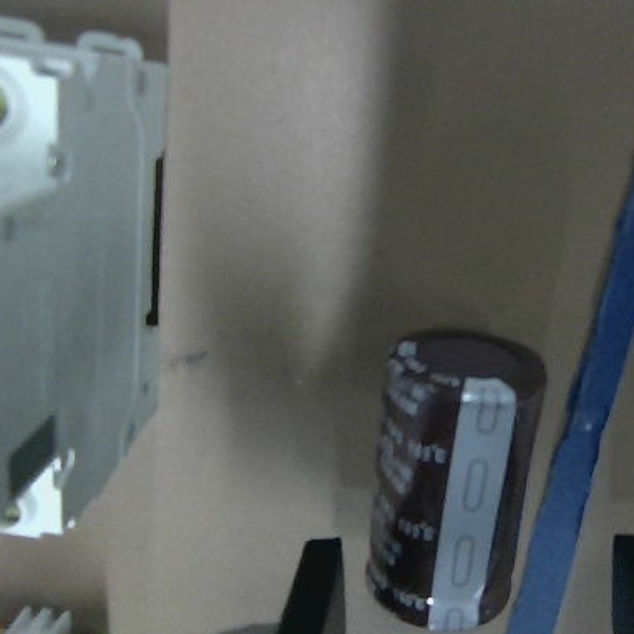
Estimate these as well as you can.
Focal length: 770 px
- If you were aiming the camera, would you swing it left or right to put the capacitor at (x=465, y=392) dead centre?
- right
- Suppose the white circuit breaker at (x=22, y=141) and the capacitor at (x=465, y=392) swapped spots. In the image, which side of the white circuit breaker at (x=22, y=141) would the capacitor at (x=465, y=392) then be on: right or left?
- left
- To keep clear of the white circuit breaker at (x=22, y=141), which way should the gripper head, right or left, from the camera's view?
- right
- Suppose the image is rotated 180 degrees. Which of the capacitor at (x=465, y=392) or the white circuit breaker at (x=22, y=141) would end up nearer the bottom edge?
- the white circuit breaker
- Rejecting the object shown lower in the frame, which of the capacitor at (x=465, y=392) or the white circuit breaker at (x=22, y=141) would be chosen?
- the white circuit breaker
